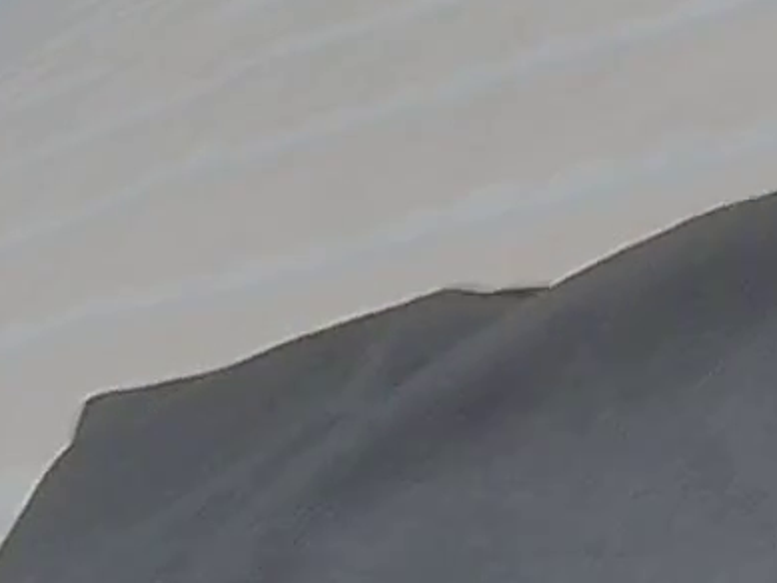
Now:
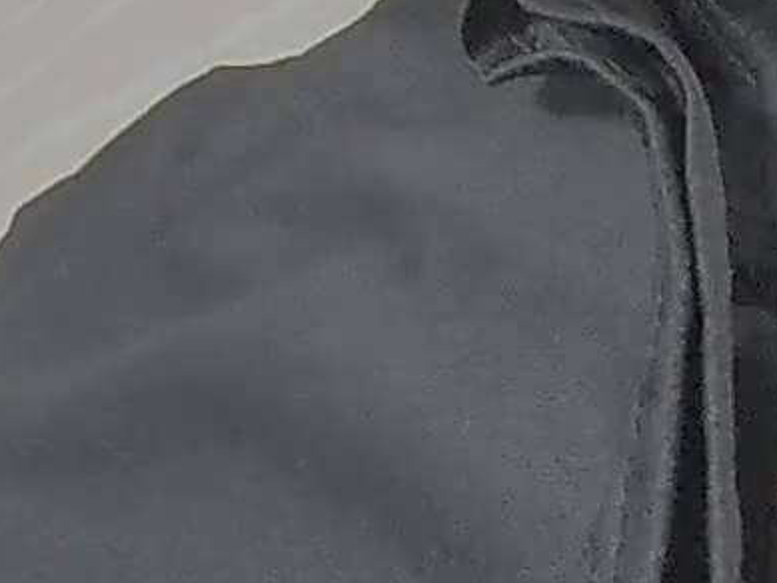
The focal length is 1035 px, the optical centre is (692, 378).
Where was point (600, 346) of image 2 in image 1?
out of view
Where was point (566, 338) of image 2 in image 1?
out of view
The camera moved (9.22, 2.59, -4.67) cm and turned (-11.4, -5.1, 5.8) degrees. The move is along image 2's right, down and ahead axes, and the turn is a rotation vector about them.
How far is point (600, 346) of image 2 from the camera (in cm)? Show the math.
Same point in image 1: out of view, so can't triangulate
Depth by eye ≈ 15.5 cm
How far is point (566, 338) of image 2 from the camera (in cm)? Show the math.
Same point in image 1: out of view, so can't triangulate
Depth by eye ≈ 15.8 cm
